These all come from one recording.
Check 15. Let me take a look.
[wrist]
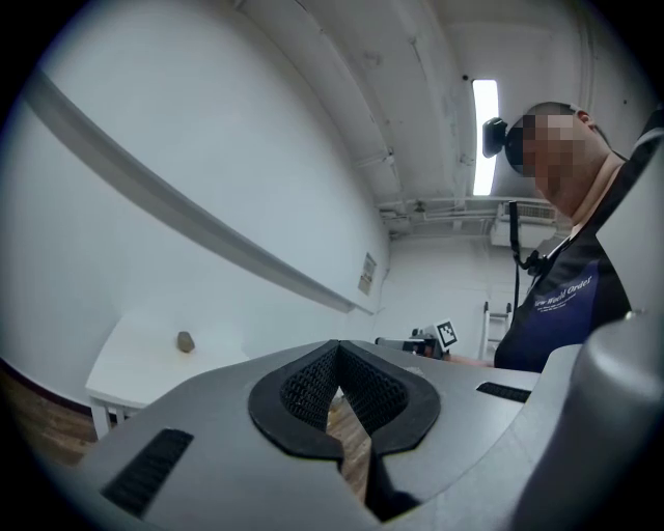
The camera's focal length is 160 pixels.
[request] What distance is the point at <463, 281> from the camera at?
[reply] about 220 cm
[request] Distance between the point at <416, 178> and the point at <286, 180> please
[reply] about 201 cm
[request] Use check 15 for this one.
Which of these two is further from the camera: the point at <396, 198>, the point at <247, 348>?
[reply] the point at <396, 198>
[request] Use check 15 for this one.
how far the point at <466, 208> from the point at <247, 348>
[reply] about 346 cm
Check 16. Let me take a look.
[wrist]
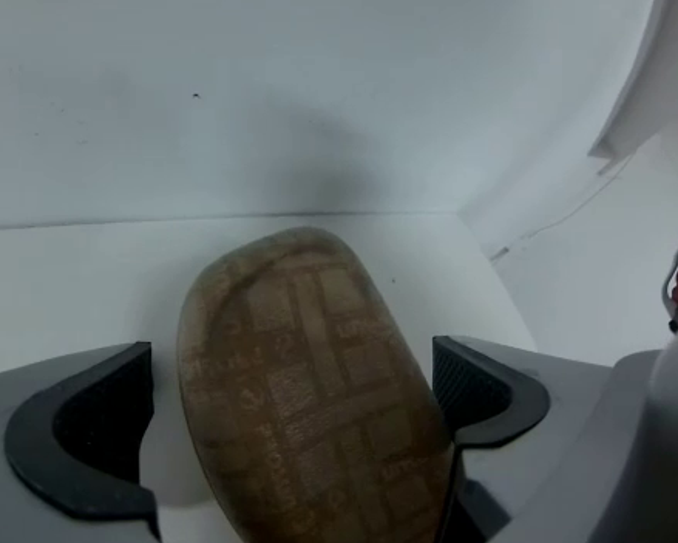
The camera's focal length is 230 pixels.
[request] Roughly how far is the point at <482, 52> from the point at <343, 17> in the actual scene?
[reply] about 13 cm
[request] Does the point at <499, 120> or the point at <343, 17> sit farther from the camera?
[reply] the point at <499, 120>
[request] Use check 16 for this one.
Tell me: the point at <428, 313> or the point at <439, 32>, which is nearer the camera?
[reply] the point at <439, 32>
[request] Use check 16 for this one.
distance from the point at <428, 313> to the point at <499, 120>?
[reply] about 24 cm
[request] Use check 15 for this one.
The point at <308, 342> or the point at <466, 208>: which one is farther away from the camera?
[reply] the point at <466, 208>
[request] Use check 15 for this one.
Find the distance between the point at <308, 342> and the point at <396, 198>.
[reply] about 248 cm
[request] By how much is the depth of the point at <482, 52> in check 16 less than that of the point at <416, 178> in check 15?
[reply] 196 cm
